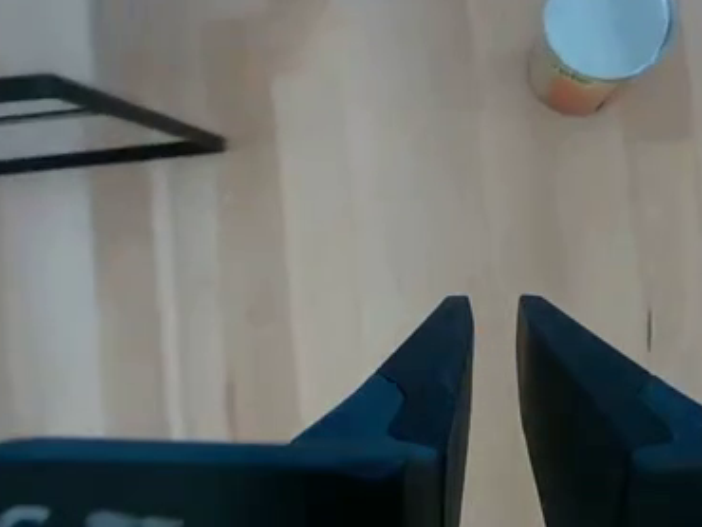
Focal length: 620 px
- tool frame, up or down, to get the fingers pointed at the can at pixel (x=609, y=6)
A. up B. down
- A
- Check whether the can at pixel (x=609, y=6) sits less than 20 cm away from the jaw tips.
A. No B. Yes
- A
